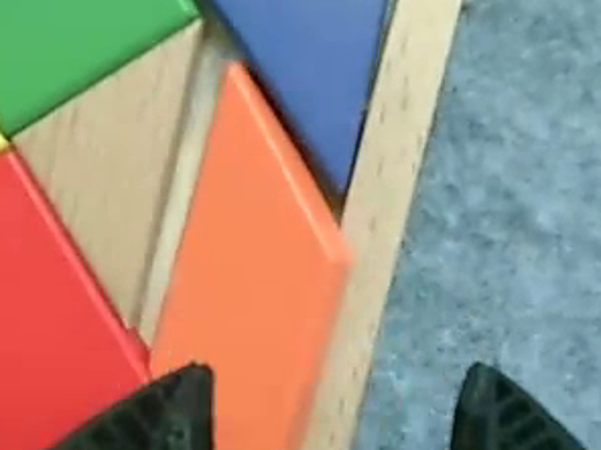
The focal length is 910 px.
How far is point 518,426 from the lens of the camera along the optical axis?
4.43 inches

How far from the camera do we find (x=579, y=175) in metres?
0.144

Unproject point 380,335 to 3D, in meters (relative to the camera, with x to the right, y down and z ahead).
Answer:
(0.013, 0.018, 0.147)

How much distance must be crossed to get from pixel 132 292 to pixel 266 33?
46 mm

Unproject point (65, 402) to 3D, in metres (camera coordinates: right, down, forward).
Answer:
(-0.037, 0.028, 0.143)

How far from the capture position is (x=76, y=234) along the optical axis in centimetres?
14.4

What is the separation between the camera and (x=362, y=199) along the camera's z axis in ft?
0.465

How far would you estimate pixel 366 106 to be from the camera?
142 millimetres

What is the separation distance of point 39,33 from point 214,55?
0.028 metres

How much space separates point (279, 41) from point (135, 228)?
3.7 cm

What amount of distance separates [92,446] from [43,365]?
0.041 metres

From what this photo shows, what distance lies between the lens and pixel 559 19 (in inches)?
5.67

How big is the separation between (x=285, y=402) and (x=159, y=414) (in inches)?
1.20

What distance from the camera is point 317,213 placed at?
0.461ft

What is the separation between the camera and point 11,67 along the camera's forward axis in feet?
0.470

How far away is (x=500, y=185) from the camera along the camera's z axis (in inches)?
5.71

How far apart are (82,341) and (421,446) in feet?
0.184

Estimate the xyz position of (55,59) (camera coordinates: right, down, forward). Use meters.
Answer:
(-0.038, -0.026, 0.142)
